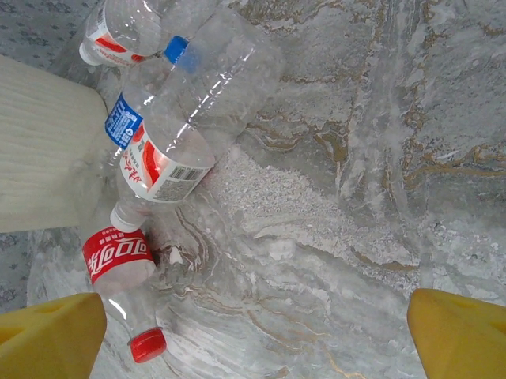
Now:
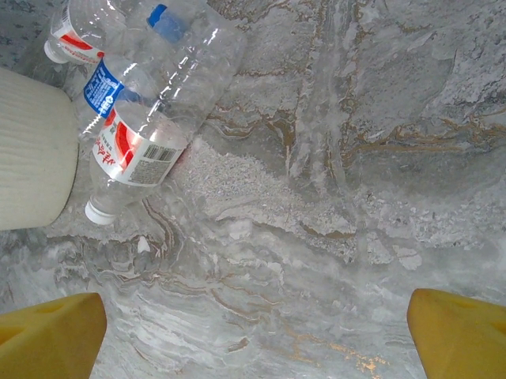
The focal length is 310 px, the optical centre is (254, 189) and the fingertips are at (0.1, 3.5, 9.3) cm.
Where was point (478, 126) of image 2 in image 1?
out of view
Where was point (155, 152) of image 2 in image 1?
[181, 173]
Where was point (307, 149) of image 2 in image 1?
[361, 167]
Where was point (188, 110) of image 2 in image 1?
[219, 131]
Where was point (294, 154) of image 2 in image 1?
[346, 171]
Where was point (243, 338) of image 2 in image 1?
[282, 367]
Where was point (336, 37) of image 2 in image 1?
[399, 41]
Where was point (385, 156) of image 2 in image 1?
[459, 181]
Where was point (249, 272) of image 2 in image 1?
[291, 297]
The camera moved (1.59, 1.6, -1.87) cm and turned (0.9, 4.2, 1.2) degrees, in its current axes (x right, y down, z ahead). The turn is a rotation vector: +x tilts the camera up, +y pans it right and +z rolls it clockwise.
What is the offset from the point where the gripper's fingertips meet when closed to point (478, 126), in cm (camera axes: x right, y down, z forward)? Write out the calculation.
Match in image 1: out of view, so can't triangulate
Estimated depth ≈ 16.1 cm
Right of the camera ≈ 11.8 cm
Down from the camera ≈ -3.3 cm
Offset = (right, down, depth) − fingertips = (11.8, -3.3, 16.1) − (0.1, 3.5, 9.3) = (11.7, -6.8, 6.8) cm
Would closing now pinch that exact spot? no
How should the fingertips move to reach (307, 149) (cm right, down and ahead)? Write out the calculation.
Match in image 1: (361, 167)
Lens distortion: small
Without the rotation = (361, 167) rotated by (-0.9, -4.2, -1.2) degrees = (336, 170)
Shift in x = 336 − 307 = 29 px
Pixels from centre = 336 − 254 = 82 px
Depth = (focal length × move right − pixels from centre × move ahead) ÷ shift = (310 × 1.59 − 82 × (-1.87)) ÷ 29 = (492.9 − (-153.34)) ÷ 29 = 646.24 ÷ 29 = 22.3 cm
Right of the camera = (x − centre x) × depth ÷ focal length = (307 − 254) × 22.3 ÷ 310 = 3.8 cm
Down from the camera = (y − centre y) × depth ÷ focal length = (149 − 189) × 22.3 ÷ 310 = -2.9 cm
Offset = (right, down, depth) − fingertips = (3.8, -2.9, 22.3) − (0.1, 3.5, 9.3) = (3.7, -6.4, 13.0) cm
Would closing now pinch that exact spot? no
